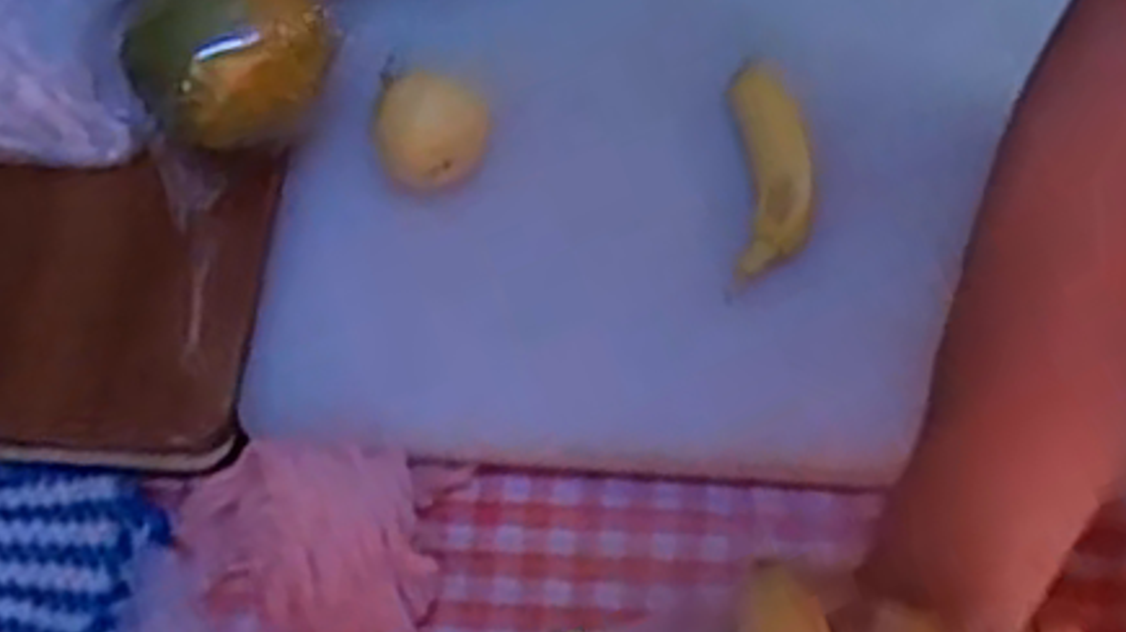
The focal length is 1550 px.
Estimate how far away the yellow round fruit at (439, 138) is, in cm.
70.2
